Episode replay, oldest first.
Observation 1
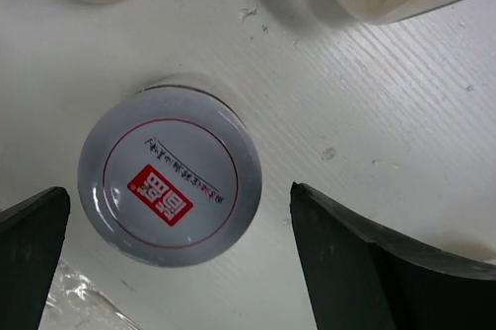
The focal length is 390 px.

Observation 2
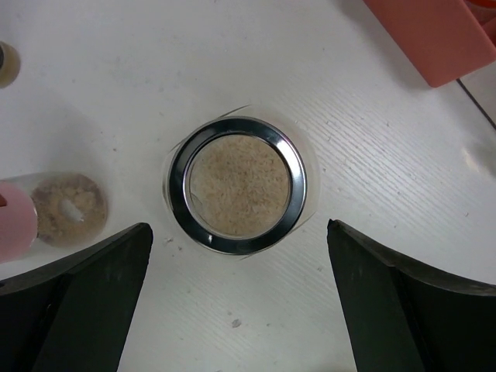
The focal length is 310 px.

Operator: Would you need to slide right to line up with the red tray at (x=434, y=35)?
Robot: yes
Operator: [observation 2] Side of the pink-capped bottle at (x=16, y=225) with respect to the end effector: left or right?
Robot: left
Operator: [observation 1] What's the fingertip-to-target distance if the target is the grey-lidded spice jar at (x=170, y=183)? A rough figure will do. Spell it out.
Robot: two centimetres
